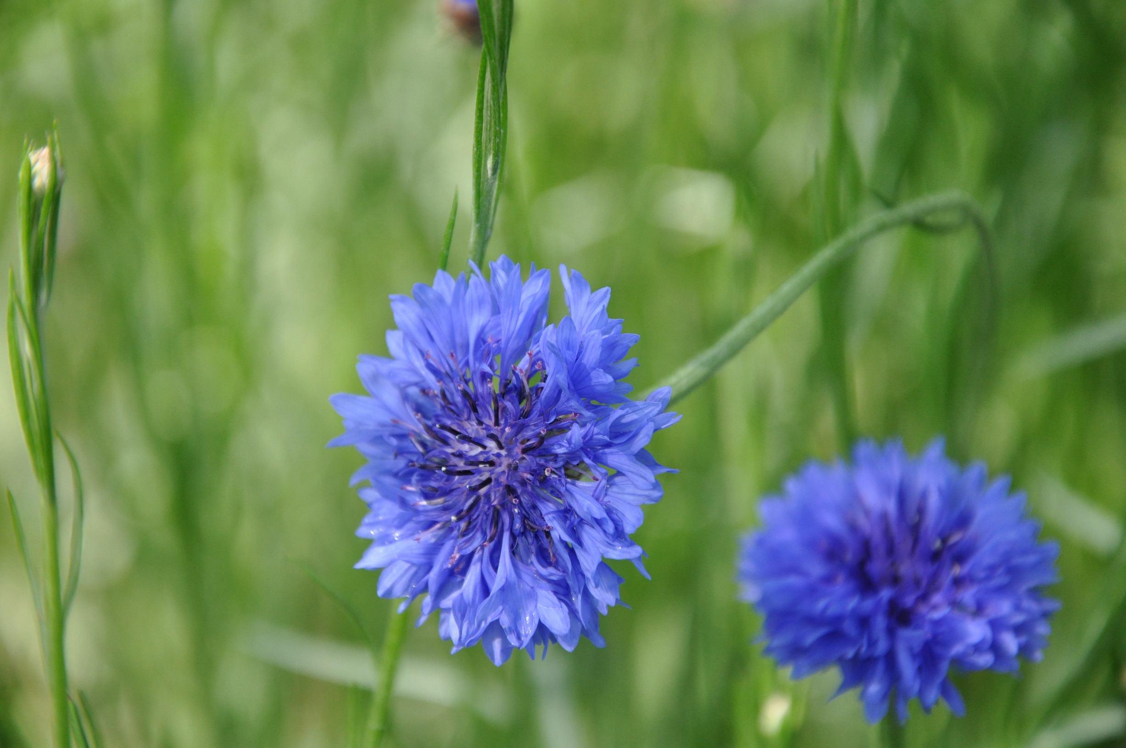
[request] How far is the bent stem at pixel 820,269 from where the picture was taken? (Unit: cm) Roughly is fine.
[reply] 14
